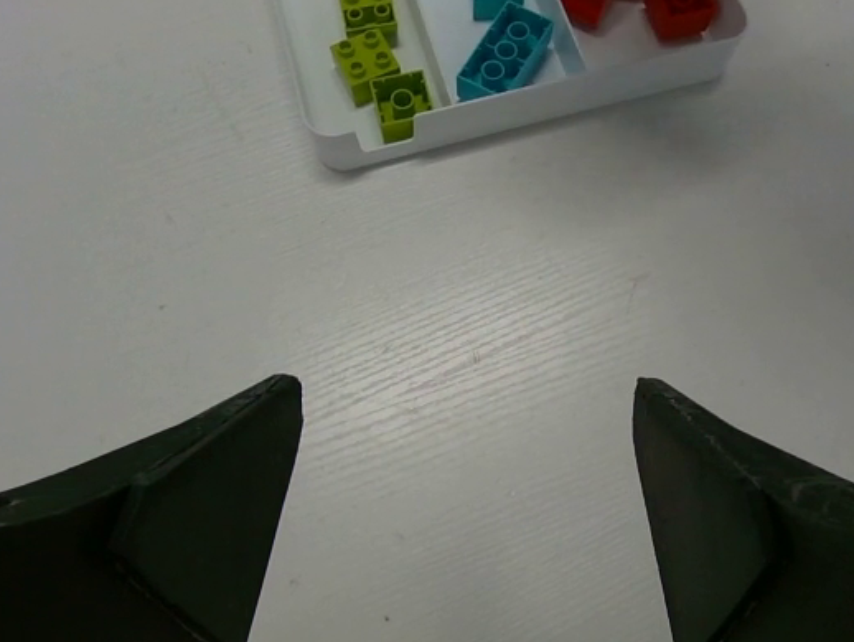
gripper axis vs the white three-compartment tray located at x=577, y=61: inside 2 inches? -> no
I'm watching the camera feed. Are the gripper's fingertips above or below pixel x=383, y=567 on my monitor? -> The gripper's fingertips appear above pixel x=383, y=567 in the picture.
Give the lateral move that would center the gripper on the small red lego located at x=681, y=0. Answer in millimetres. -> Should be 124 millimetres right.
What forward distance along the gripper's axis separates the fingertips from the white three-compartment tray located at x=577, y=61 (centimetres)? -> Roughly 28.3 centimetres.
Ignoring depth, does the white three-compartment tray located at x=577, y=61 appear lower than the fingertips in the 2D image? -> No.
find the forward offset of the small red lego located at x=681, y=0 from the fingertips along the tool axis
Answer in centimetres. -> About 32.6 centimetres, forward only.
